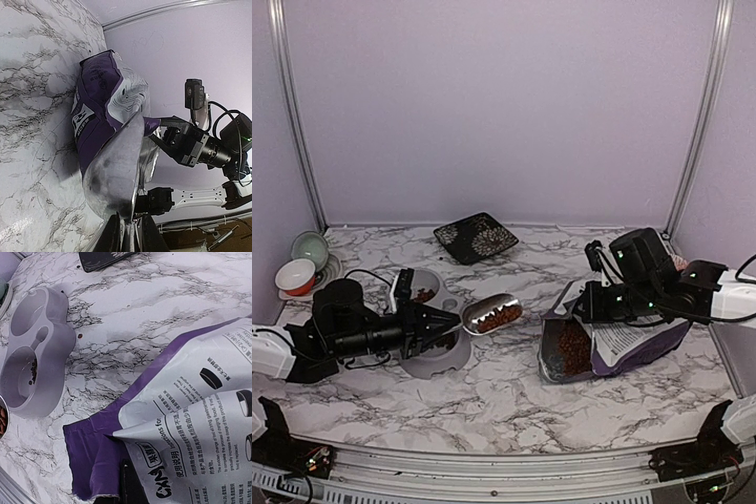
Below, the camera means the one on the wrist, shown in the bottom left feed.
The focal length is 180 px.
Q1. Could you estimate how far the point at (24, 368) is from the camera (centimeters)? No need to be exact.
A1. The depth is 35 centimeters.

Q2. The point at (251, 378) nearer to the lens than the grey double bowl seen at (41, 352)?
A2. Yes

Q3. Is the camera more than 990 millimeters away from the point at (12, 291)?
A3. No

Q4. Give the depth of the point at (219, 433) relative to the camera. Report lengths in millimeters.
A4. Approximately 80 millimeters.

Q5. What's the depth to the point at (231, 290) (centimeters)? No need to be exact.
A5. That's 24 centimeters.

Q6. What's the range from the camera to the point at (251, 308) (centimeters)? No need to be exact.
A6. 23 centimeters, roughly.

